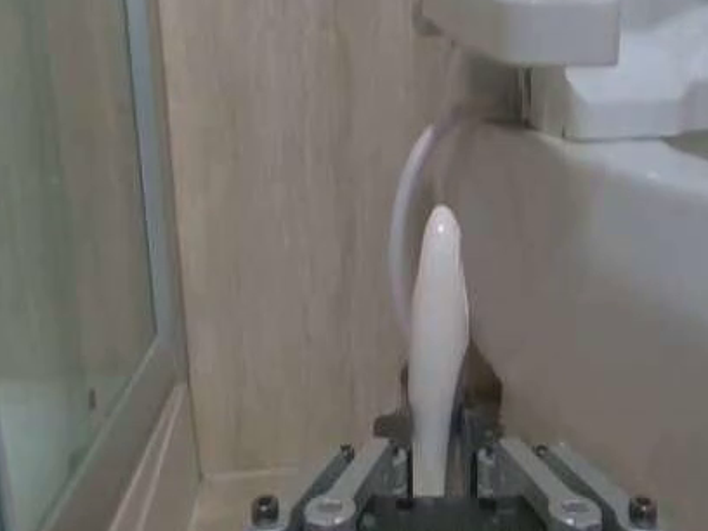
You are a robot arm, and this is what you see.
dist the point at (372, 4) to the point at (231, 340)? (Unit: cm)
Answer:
40.6
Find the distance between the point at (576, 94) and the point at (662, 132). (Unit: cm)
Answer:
7.0
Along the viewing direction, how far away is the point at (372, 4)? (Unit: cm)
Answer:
76.4
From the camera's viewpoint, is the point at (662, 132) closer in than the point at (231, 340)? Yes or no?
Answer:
yes
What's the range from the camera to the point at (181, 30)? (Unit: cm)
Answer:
77.2
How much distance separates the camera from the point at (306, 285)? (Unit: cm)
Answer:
82.1
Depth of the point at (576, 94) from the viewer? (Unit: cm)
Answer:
37.2
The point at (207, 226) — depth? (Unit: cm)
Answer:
80.8
